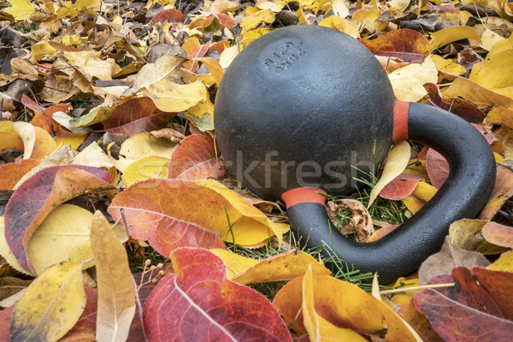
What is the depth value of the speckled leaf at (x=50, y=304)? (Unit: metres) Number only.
0.383
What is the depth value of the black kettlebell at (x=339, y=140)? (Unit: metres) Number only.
0.459
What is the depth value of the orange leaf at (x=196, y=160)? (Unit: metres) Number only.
0.545
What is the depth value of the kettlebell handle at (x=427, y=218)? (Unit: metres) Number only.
0.444
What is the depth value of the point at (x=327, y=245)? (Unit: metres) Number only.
0.452
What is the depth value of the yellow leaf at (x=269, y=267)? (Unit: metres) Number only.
0.389
